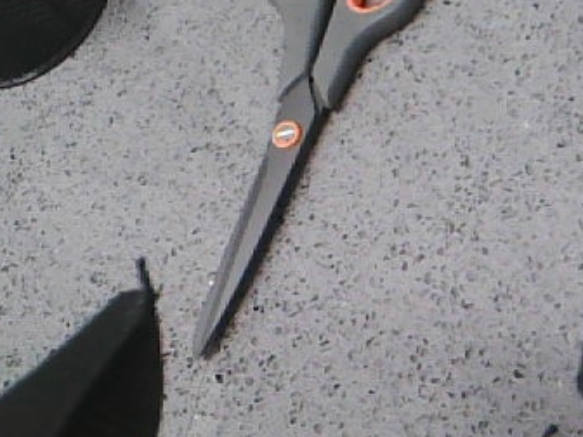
1. Estimate the camera's range to the scissors. Measure in cm. Roughly is fine. Spell it out.
Thirty-two centimetres
2. Looking at the image, is the scissors situated on the gripper's left or right?
Left
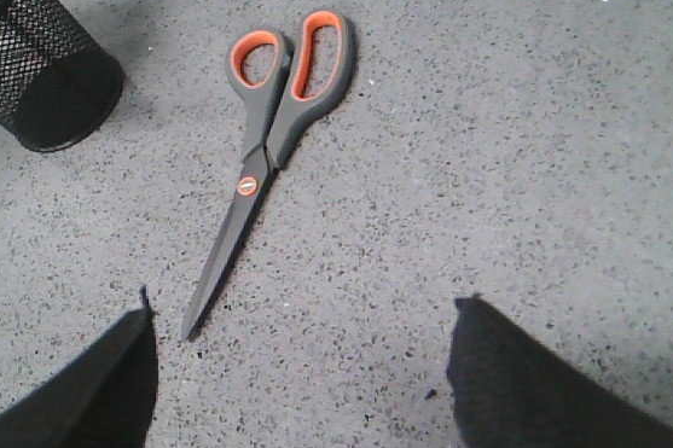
3. Estimate the camera's range to the scissors. Measure in cm. Roughly is fine. Spell it out.
Thirty-two centimetres
4. Looking at the image, is the scissors situated on the gripper's left or right?
Left
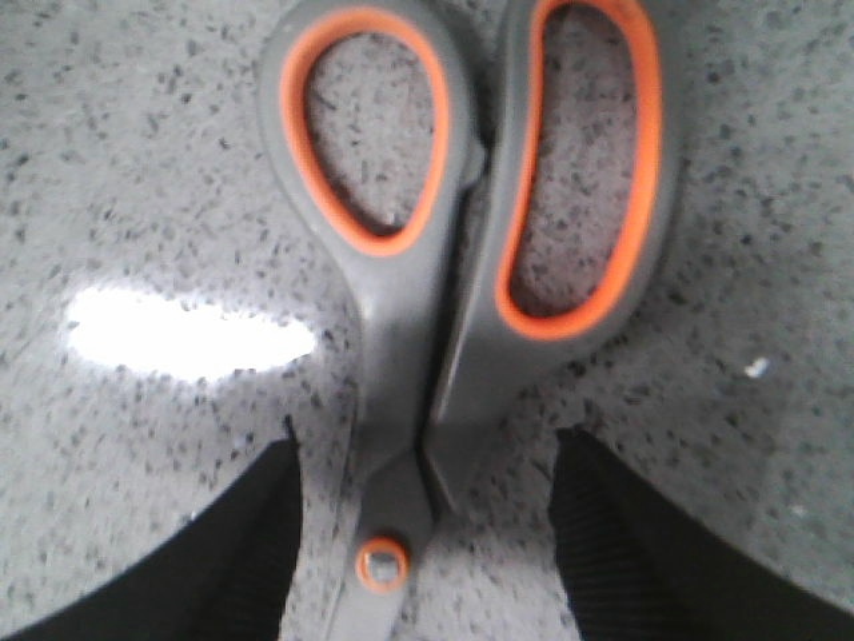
5. Estimate the camera's range to the scissors. Measure in cm. Roughly is fine. Spell it out.
Thirteen centimetres
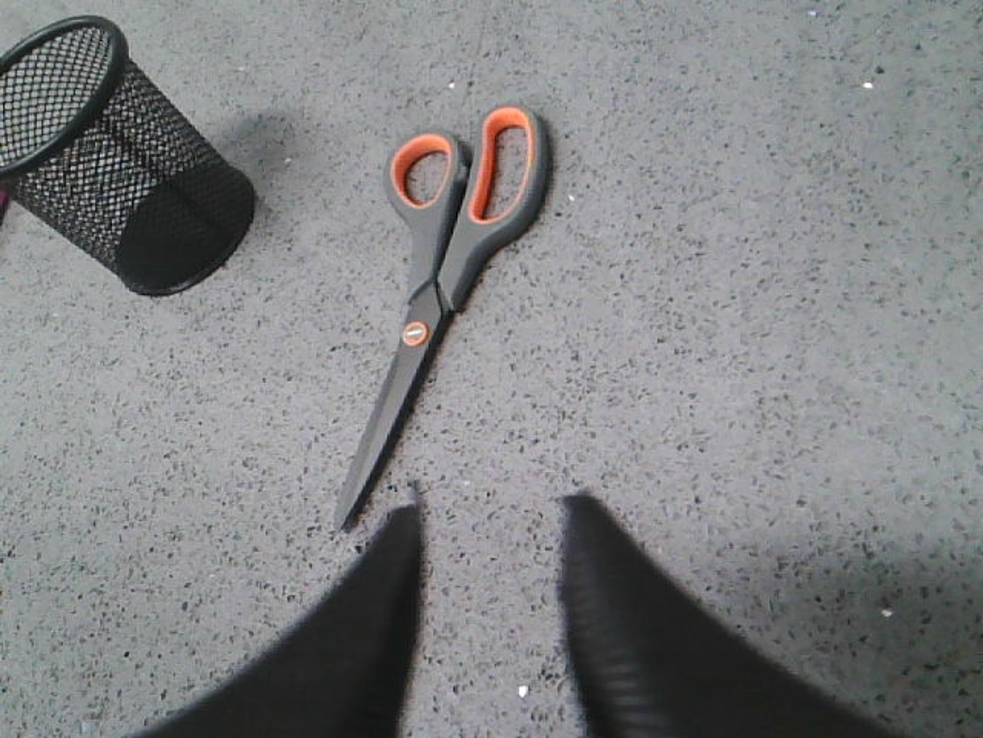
6. Estimate the camera's range to the scissors seen at (455, 234). Measure in cm. Roughly is fine. Spell it out.
Thirty-two centimetres
